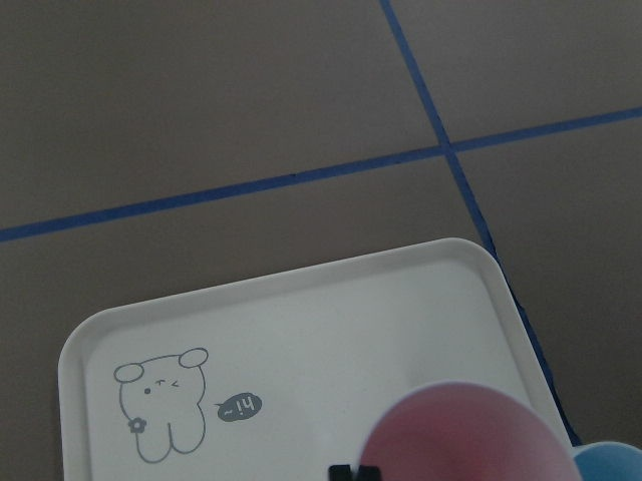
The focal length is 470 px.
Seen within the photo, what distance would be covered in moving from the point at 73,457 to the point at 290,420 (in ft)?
0.43

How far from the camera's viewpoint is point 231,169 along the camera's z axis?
371mm

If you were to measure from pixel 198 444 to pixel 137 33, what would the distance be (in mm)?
348

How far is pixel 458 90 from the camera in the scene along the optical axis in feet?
1.40

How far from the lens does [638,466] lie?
23.9 cm

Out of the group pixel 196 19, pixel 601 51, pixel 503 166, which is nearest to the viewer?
pixel 503 166

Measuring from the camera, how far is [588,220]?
1.265 ft

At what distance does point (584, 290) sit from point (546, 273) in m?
0.03

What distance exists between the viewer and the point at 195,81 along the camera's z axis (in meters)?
0.40

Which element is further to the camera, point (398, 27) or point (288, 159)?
point (398, 27)

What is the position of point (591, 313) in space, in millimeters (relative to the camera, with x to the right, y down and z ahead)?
(205, 53, 354)

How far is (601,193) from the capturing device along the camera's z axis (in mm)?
397

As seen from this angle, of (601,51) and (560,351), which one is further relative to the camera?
(601,51)

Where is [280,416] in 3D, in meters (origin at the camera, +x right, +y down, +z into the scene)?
(-0.027, 0.113, 0.303)

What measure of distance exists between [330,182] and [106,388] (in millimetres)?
217

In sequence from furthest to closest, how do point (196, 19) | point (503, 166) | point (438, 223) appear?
point (196, 19), point (503, 166), point (438, 223)

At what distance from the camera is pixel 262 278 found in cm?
32.7

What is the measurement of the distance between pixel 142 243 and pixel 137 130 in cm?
9.9

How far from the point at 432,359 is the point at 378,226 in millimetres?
107

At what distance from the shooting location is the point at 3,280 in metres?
0.32

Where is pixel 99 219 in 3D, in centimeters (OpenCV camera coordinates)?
(-16.4, -1.7, 34.5)

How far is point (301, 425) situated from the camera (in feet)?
0.99

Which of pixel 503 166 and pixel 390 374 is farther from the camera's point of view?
pixel 503 166
